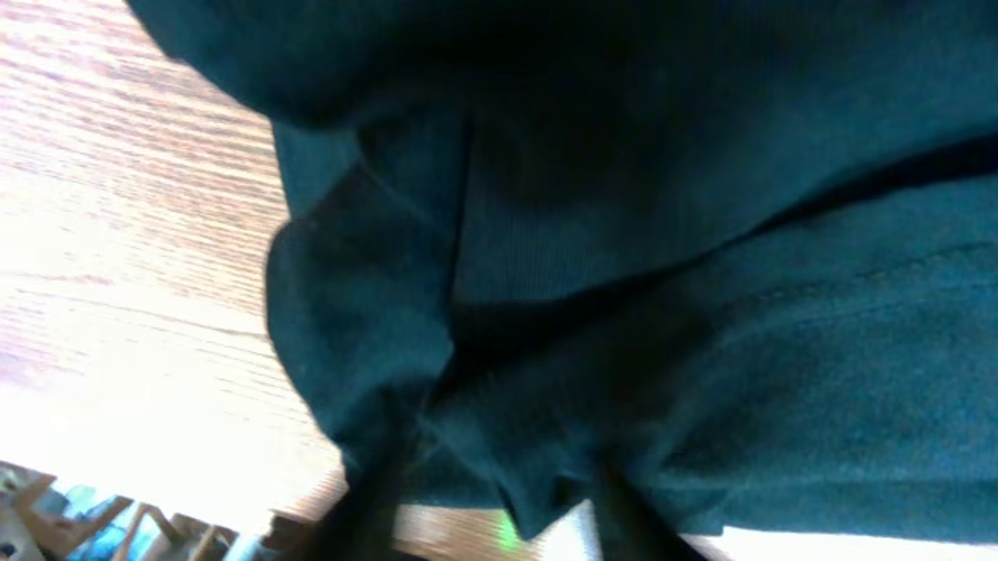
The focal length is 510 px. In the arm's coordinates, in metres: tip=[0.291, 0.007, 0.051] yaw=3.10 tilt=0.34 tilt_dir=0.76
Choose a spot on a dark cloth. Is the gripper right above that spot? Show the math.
Dark cloth: pixel (635, 251)
Where the gripper would land: (522, 369)
Gap right in the picture ~ 0.020 m
Gap up in the picture ~ 0.025 m
Picture right, in the arm's axes = (cos(yaw), sin(yaw)) = (cos(3.10), sin(3.10)) = (-0.999, 0.042)
Picture up, in the arm's axes = (-sin(yaw), cos(yaw)) = (-0.042, -0.999)
Move = gap right * picture right + gap up * picture up = 0.020 * (-0.999, 0.042) + 0.025 * (-0.042, -0.999) = (-0.021, -0.024) m
New position = tip + move = (0.291, 0.007) + (-0.021, -0.024) = (0.270, -0.017) m
Length of the move = sqrt((-0.021)**2 + (-0.024)**2) = 0.032 m
Lined up (within 0.02 m)? 0.032 >= 0.02, so no
